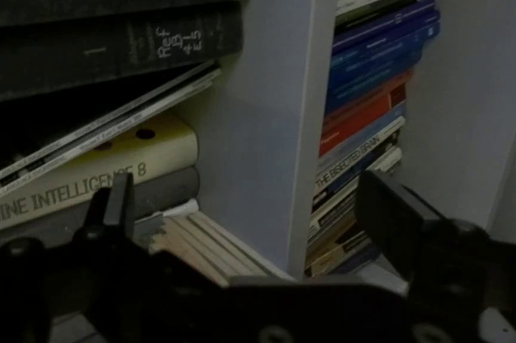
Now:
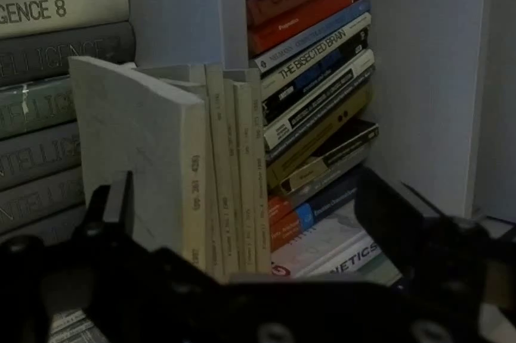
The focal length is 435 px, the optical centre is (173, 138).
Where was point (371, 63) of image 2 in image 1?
[398, 160]
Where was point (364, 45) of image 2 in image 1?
[394, 143]
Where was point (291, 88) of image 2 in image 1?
[324, 193]
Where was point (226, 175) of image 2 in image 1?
out of view
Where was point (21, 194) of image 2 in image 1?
hidden
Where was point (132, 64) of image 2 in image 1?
[194, 202]
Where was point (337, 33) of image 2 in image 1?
[372, 139]
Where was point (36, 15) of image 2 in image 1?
hidden
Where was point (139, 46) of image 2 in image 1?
[203, 191]
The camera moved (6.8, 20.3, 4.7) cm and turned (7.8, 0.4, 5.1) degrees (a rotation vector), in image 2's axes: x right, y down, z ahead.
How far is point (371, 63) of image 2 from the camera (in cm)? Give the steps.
In image 1: (398, 160)
Lens distortion: small
Without the rotation = (398, 160) rotated by (-7.8, -0.4, -5.1) degrees = (401, 200)
Disparity in y = 200 - 63 = 137 px
Pixels from centre = 200 - 138 = 62 px
Depth = (focal length * move down - pixels from centre * move ahead) / disparity = (435 * 20.3 - 62 * 4.7) / 137 = (8830.5 - 291.4) / 137 = 8539.1 / 137 = 62.3 cm
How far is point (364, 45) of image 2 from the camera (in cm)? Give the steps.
In image 1: (394, 143)
Lens distortion: small
Without the rotation = (394, 143) rotated by (-7.8, -0.4, -5.1) degrees = (394, 183)
Disparity in y = 183 - 45 = 138 px
Pixels from centre = 183 - 138 = 45 px
Depth = (focal length * move down - pixels from centre * move ahead) / disparity = (435 * 20.3 - 45 * 4.7) / 138 = (8830.5 - 211.5) / 138 = 8619 / 138 = 62.5 cm
